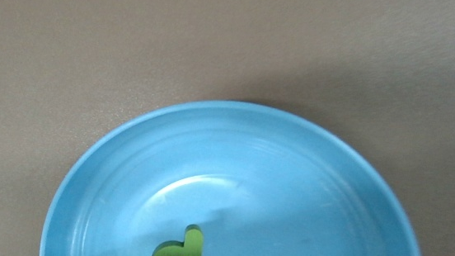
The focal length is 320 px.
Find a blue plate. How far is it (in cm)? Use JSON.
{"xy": [307, 231], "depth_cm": 17.6}
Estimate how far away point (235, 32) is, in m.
0.169
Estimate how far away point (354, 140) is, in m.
0.169
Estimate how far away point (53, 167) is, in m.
0.199
